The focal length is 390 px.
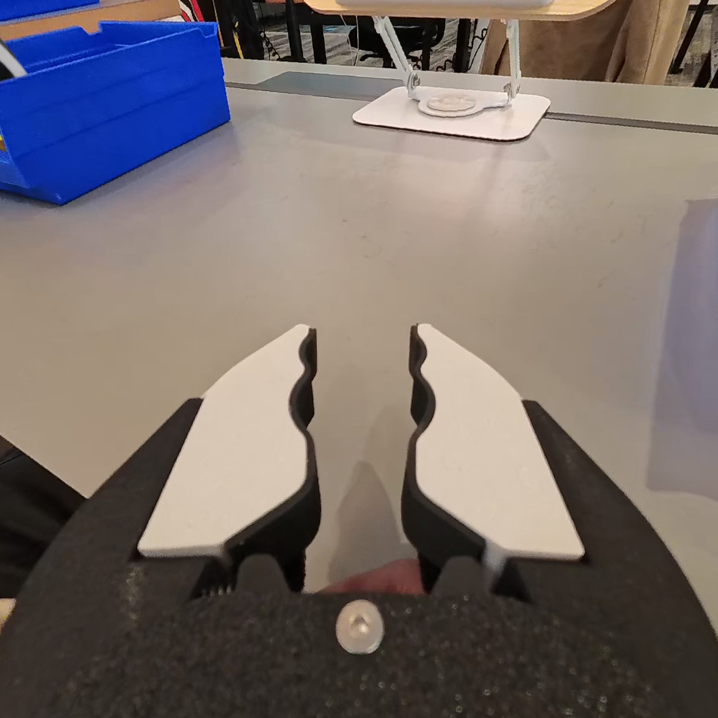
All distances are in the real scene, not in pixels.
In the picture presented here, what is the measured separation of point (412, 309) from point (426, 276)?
3.7cm

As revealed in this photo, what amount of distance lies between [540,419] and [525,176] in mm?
360

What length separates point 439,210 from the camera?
0.338 metres

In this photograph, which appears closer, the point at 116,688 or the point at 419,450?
the point at 116,688

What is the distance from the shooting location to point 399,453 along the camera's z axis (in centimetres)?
18.5

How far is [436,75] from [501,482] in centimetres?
75.6

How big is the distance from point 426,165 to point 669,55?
156.2 cm

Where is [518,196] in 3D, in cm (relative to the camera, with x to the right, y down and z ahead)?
(14.5, -14.7, 34.6)

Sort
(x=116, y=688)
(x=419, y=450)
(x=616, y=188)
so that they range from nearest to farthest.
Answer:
(x=116, y=688) → (x=419, y=450) → (x=616, y=188)

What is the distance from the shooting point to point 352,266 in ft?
0.951

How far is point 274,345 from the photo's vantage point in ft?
0.370

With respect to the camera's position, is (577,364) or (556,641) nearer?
(556,641)

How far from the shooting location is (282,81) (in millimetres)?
670

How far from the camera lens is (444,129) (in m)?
0.456

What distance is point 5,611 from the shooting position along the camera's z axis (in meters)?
0.252

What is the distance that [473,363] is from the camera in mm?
105

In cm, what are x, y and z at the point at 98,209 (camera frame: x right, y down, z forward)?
(-25.3, -14.6, 38.3)

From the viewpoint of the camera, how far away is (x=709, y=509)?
0.157 meters

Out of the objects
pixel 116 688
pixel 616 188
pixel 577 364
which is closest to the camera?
pixel 116 688

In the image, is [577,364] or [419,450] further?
[577,364]

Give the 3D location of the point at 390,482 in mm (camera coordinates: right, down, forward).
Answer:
(15, 56, 175)

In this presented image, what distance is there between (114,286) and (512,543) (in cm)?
32.1

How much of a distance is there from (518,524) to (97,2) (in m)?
1.133
